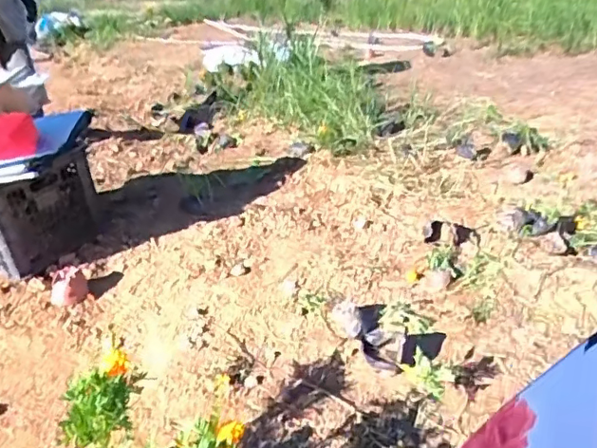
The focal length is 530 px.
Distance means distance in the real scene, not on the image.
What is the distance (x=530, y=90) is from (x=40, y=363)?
219.0 centimetres

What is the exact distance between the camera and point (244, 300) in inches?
48.38

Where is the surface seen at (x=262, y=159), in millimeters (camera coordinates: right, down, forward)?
(-147, -261, 2136)

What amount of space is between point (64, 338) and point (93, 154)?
124.1 centimetres

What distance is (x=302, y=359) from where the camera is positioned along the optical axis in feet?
3.474

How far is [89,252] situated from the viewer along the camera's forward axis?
1.454m

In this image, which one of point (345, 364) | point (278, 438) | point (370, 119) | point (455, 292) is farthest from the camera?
point (370, 119)

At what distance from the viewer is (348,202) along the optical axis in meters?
1.670

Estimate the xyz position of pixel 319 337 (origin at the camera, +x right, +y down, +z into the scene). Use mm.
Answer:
(43, 235, 1094)

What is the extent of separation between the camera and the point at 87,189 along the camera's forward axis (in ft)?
4.983

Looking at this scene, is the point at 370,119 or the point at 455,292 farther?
the point at 370,119

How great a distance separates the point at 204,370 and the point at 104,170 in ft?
4.296

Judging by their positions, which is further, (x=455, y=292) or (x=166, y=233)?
(x=166, y=233)

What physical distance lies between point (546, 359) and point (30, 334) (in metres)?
1.096

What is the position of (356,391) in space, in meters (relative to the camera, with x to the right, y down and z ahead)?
(0.106, 0.308, 0.973)

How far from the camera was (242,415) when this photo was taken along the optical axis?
3.109 feet

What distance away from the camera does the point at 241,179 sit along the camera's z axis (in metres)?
1.964

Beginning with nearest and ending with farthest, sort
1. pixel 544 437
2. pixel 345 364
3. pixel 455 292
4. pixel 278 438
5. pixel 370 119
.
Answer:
pixel 544 437, pixel 278 438, pixel 345 364, pixel 455 292, pixel 370 119

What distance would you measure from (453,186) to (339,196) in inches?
13.86

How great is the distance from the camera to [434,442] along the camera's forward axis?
2.821 ft

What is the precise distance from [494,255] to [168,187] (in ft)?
3.591

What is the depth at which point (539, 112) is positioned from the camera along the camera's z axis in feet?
6.999

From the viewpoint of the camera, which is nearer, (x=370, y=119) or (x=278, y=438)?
(x=278, y=438)
